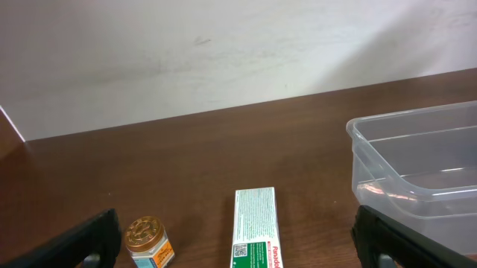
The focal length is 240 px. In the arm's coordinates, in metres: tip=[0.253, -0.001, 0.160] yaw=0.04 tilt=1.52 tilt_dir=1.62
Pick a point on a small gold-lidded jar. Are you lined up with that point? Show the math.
Small gold-lidded jar: pixel (147, 244)
Going straight down, the gripper lands: below the image
Gap right in the image: about -0.107 m
Gap up in the image: about 0.087 m
Image right, in the arm's axes = (cos(yaw), sin(yaw)) = (cos(0.04), sin(0.04)) = (0.999, 0.040)
Image up, in the arm's axes = (-sin(yaw), cos(yaw)) = (-0.040, 0.999)
Move = gap right * image right + gap up * image up = -0.107 * (0.999, 0.040) + 0.087 * (-0.040, 0.999) = (-0.110, 0.083) m
Goal = tip + move = (0.253, -0.001) + (-0.110, 0.083) = (0.143, 0.082) m
Length of the move = sqrt((-0.110)^2 + 0.083^2) = 0.138 m
Lined up (within 0.02 m)? 0.138 >= 0.02, so no
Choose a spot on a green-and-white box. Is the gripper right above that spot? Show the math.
Green-and-white box: pixel (256, 245)
Going straight down, the gripper lands: below the image
Gap right in the image: about -0.001 m
Gap up in the image: about 0.091 m
Image right, in the arm's axes = (cos(yaw), sin(yaw)) = (cos(0.04), sin(0.04)) = (0.999, 0.040)
Image up, in the arm's axes = (-sin(yaw), cos(yaw)) = (-0.040, 0.999)
Move = gap right * image right + gap up * image up = -0.001 * (0.999, 0.040) + 0.091 * (-0.040, 0.999) = (-0.005, 0.091) m
Goal = tip + move = (0.253, -0.001) + (-0.005, 0.091) = (0.248, 0.090) m
Length of the move = sqrt((-0.005)^2 + 0.091^2) = 0.091 m
Lined up (within 0.02 m)? 0.091 >= 0.02, so no
